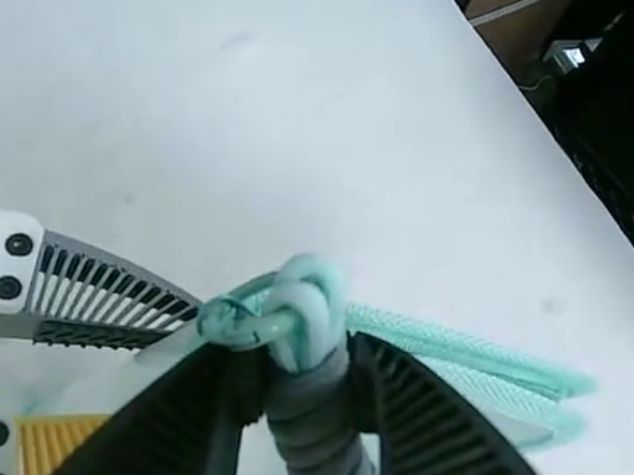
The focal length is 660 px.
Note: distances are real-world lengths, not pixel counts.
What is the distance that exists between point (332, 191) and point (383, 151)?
0.177 ft

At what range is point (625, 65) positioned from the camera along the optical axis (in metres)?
0.618

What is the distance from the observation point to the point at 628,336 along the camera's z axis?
461mm

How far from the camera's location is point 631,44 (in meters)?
0.604

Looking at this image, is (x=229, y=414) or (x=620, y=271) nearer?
(x=229, y=414)

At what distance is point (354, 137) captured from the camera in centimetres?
44.7

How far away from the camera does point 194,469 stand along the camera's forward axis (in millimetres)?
92

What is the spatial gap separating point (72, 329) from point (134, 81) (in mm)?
272

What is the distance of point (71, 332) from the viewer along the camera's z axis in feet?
0.544

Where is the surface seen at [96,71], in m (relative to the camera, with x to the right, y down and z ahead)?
(-0.132, -0.100, 0.400)

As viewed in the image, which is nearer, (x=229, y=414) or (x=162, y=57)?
(x=229, y=414)

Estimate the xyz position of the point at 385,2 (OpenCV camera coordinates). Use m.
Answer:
(0.053, -0.182, 0.510)

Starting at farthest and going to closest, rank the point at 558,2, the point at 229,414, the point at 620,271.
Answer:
1. the point at 558,2
2. the point at 620,271
3. the point at 229,414

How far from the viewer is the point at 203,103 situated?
416 mm

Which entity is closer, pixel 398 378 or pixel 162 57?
pixel 398 378

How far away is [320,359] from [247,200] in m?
0.281

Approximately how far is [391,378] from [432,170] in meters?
0.355

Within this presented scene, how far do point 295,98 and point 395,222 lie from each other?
0.106 m

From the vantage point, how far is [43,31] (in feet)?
1.308

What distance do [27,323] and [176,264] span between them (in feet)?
0.692

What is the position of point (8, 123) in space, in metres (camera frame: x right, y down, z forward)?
(-0.169, -0.062, 0.367)

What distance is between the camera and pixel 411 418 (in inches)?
4.12

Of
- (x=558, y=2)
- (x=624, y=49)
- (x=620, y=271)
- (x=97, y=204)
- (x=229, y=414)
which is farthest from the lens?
(x=558, y=2)
